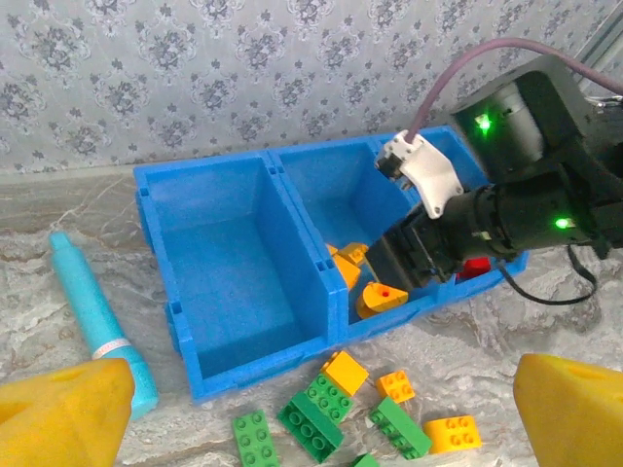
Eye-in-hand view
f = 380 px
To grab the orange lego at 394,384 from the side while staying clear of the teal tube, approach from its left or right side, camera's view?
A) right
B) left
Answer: A)
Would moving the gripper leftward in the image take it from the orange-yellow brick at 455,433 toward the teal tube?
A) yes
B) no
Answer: A)
